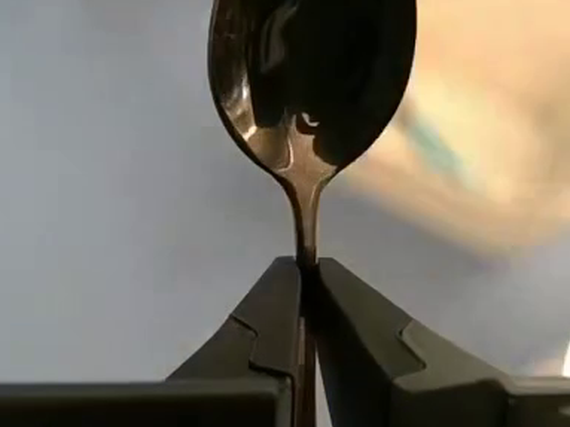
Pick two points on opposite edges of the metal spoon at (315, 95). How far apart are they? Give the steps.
True size ≈ 4.1 cm
Opposite edges: (213, 95), (402, 95)
Size in the image = 402 - 213 = 189 px
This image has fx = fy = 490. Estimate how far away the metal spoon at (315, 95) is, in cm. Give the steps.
Distance = focal length · true size / size in the image = 490 · 4.1 / 189 = 10.6 cm
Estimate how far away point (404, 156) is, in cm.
33.1
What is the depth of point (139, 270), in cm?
28.0
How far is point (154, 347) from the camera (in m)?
0.258
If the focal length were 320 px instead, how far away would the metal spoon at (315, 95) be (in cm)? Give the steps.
Distance = focal length · true size / size in the image = 320 · 4.1 / 189 = 6.9 cm
